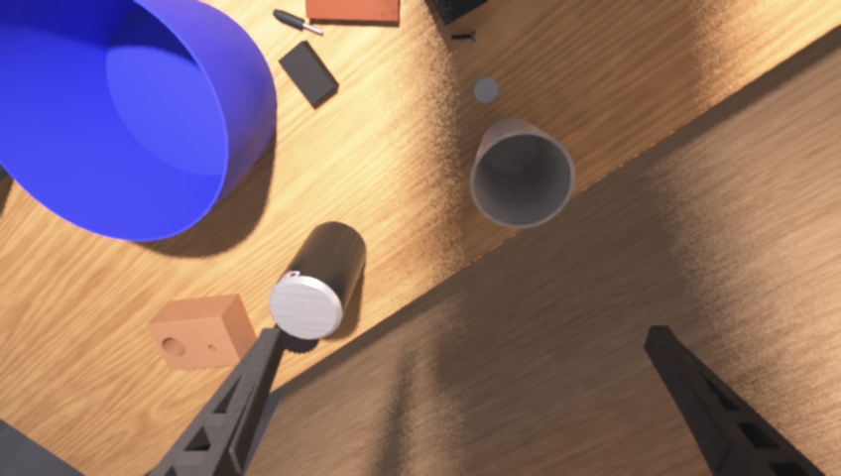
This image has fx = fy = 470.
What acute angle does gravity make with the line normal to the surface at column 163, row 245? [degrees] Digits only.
0
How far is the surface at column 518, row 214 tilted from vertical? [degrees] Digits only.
7
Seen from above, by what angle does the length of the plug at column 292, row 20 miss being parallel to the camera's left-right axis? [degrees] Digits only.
21
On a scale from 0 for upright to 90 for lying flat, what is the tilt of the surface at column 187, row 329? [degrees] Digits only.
90
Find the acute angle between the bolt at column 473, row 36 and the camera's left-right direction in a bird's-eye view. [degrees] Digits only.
3
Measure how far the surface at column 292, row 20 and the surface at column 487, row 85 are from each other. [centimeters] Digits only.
18.1
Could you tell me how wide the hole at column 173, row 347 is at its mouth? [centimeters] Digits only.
2.7
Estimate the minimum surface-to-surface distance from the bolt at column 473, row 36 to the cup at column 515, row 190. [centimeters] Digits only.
7.2
